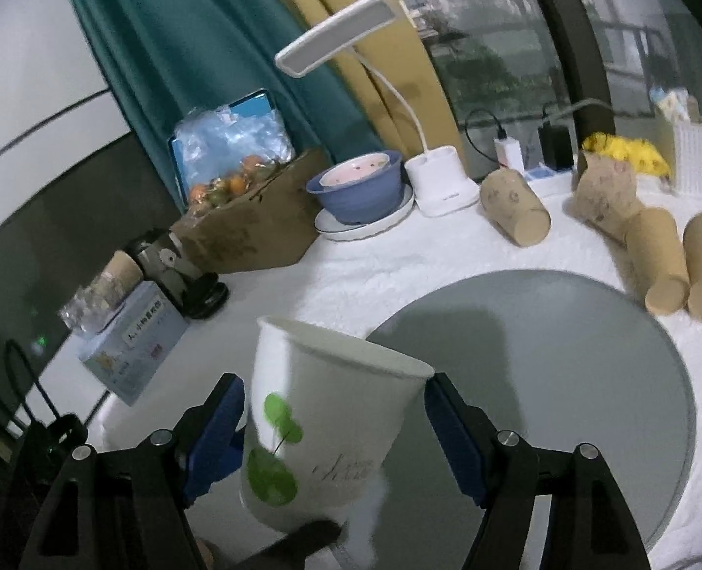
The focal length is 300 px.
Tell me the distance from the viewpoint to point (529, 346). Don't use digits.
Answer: twenty-two centimetres
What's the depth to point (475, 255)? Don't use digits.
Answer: thirty-four centimetres
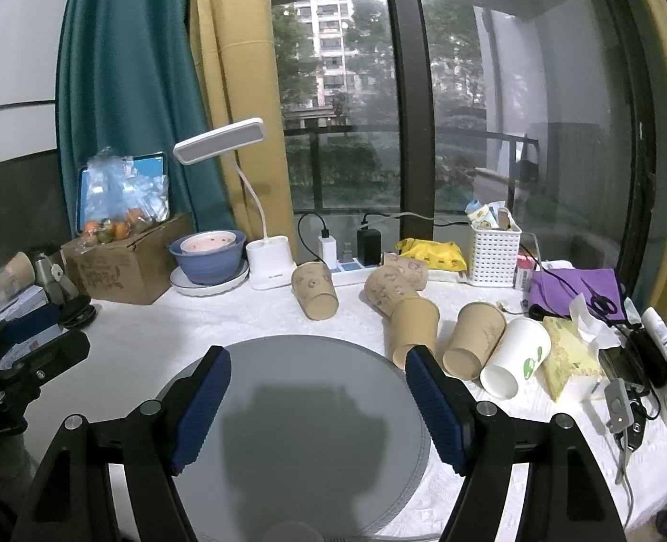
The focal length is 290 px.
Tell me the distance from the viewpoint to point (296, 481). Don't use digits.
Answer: twenty-two centimetres
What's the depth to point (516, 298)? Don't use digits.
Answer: forty-eight centimetres
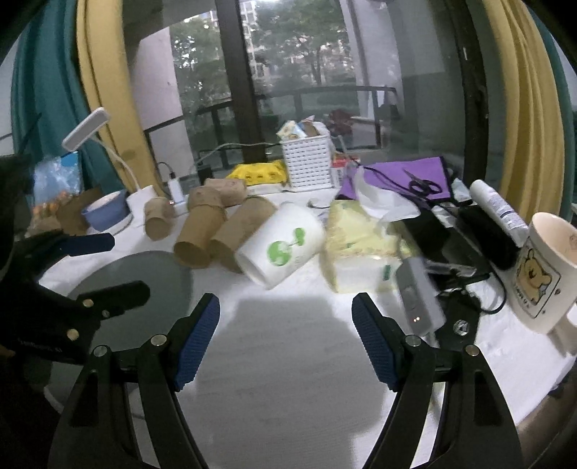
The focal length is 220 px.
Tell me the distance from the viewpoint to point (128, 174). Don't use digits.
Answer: fifty-one centimetres
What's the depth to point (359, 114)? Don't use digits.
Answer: sixty centimetres
